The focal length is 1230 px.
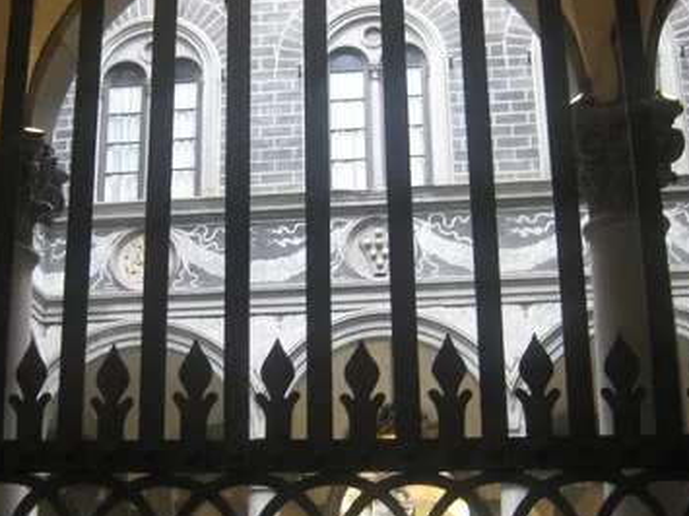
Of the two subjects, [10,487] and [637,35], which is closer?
[637,35]

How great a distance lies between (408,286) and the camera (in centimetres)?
243

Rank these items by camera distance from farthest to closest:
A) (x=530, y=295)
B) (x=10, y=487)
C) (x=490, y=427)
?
(x=530, y=295)
(x=10, y=487)
(x=490, y=427)

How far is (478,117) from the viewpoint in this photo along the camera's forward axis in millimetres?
2570

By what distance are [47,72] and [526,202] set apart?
24.8 feet

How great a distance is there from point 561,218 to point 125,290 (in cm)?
1243

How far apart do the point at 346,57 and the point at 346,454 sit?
13291 millimetres

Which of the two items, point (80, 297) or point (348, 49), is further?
point (348, 49)

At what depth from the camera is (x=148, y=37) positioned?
50.7 ft

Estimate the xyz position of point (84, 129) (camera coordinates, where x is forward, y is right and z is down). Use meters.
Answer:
(2.62, -0.56, -0.28)

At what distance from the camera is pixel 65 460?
231cm

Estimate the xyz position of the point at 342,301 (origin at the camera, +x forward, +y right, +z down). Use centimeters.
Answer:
(1431, -2, 51)

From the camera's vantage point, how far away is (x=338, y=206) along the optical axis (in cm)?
1434

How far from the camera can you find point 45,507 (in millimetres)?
14376

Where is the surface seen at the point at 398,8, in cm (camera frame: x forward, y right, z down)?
(266, 12, -54)

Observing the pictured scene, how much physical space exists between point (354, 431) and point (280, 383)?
6.5 inches

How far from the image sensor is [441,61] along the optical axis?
15041 millimetres

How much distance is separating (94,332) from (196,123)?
2835mm

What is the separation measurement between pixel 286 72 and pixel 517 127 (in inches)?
116

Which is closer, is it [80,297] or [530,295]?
[80,297]

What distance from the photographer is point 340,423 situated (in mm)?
14701

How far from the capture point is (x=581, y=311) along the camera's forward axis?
237 cm

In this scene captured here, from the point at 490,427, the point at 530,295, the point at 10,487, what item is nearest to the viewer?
the point at 490,427
